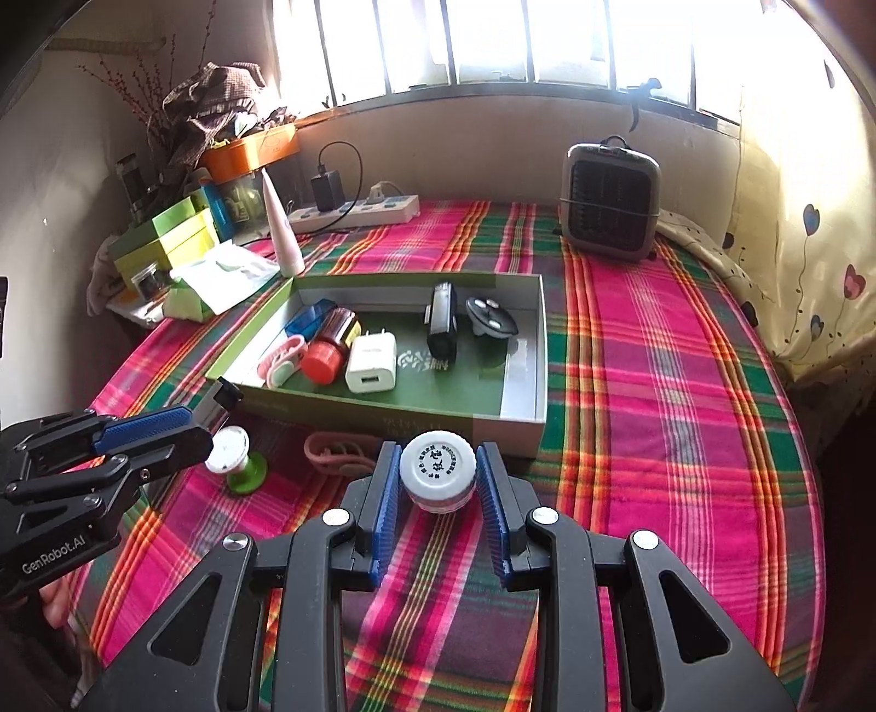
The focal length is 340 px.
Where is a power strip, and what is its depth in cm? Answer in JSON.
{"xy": [356, 211], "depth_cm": 49.5}
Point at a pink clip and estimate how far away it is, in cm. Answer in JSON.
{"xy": [334, 455], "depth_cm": 18.8}
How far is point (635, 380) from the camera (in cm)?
21.6
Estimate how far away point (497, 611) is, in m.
0.126
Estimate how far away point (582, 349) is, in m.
0.245
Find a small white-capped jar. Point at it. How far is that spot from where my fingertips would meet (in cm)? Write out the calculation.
Where the fingertips would meet: at (438, 460), depth: about 12.9 cm
Small white-capped jar: at (437, 477), depth: about 10.9 cm
Forward = object depth - fingertip depth = 10.9 - 12.9 = -2.0 cm
Right of the fingertips: about -0.1 cm
Down from the fingertips: about 0.0 cm
Straight-line distance = sqrt(forward^2 + right^2 + down^2) = sqrt((-2.0)^2 + (-0.1)^2 + 0.0^2) = 2.0 cm
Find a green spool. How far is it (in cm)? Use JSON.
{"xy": [236, 460], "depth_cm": 16.7}
